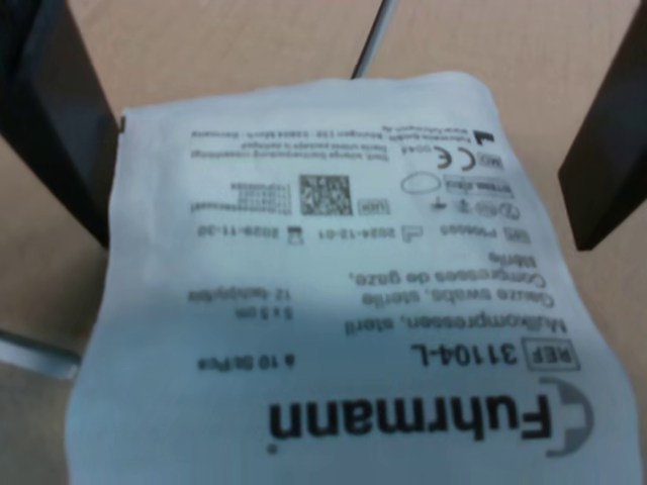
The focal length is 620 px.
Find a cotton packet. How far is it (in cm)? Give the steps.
Pixel: (334, 304)
Edges: (107, 278), (571, 278)
Size in the image = 571 − 107 = 464 px
Actual size ≈ 6.9 cm
Distance from the camera = focal length × actual size / size in the image = 620 × 6.9 / 464 = 9.2 cm
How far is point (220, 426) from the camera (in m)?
0.077
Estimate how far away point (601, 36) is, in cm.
19.0
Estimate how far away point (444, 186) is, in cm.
10.2
